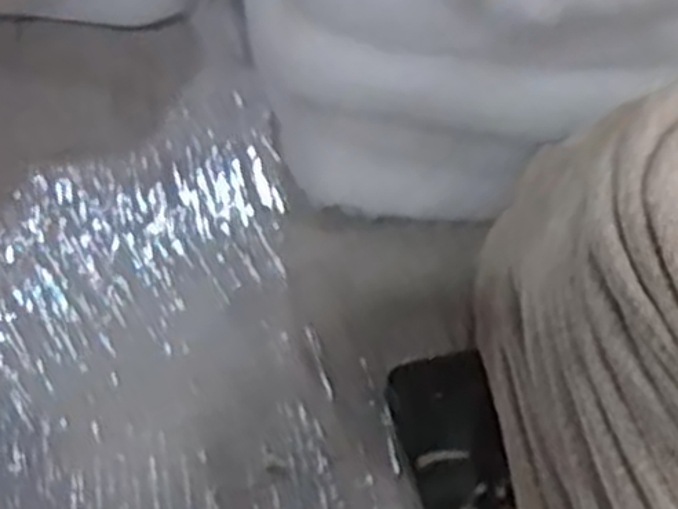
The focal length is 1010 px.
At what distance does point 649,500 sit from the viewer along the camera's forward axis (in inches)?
15.49

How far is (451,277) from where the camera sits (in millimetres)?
700

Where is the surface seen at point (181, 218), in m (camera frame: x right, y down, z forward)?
(-0.119, -0.028, 0.755)

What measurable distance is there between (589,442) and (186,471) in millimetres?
254

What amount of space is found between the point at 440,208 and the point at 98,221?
25.7cm

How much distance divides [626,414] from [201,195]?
1.390ft

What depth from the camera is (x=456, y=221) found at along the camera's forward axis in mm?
687

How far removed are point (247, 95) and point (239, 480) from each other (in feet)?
1.073

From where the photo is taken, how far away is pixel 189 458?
601 millimetres

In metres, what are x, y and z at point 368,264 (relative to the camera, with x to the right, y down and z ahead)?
(0.019, 0.005, 0.696)

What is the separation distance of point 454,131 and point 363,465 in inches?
8.23

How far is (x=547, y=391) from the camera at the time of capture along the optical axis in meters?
0.487

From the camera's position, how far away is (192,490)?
591 millimetres

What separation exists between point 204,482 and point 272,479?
0.129 ft

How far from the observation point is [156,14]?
825 millimetres

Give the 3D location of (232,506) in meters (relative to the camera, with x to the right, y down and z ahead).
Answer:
(-0.061, 0.139, 0.582)

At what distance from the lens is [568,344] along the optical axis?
0.454 metres

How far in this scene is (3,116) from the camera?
2.484 feet
